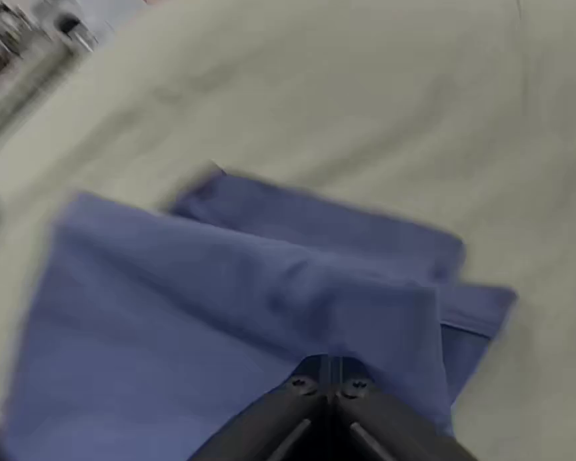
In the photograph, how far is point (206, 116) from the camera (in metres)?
0.333

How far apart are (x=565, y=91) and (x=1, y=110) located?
216.1cm

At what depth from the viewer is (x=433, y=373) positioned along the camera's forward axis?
0.123m

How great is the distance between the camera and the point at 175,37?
1.961 feet

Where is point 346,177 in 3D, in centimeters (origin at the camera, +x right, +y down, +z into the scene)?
(3.3, -3.0, 21.1)

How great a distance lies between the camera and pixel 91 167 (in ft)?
1.287

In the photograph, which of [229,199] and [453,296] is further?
[229,199]

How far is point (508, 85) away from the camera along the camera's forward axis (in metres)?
0.196

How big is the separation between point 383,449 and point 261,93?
0.299m

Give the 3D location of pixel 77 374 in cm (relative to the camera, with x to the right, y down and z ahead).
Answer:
(-10.9, 7.5, 17.0)

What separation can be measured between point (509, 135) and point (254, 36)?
1.128ft

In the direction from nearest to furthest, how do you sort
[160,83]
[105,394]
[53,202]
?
1. [105,394]
2. [53,202]
3. [160,83]

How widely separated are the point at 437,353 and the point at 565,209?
0.293 ft

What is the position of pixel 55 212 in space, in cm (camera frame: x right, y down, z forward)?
(-25.7, -1.5, 37.2)

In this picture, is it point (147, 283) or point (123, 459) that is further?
point (147, 283)

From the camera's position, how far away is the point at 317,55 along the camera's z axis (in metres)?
0.316

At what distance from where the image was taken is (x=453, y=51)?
0.239 metres

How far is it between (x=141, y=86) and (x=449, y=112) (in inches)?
17.32

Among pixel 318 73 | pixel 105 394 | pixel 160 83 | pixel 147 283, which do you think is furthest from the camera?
pixel 160 83

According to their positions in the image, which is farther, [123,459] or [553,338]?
[123,459]

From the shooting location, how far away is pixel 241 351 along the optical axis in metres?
0.149

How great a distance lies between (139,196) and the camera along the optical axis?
302 millimetres

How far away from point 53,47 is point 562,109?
237.0cm
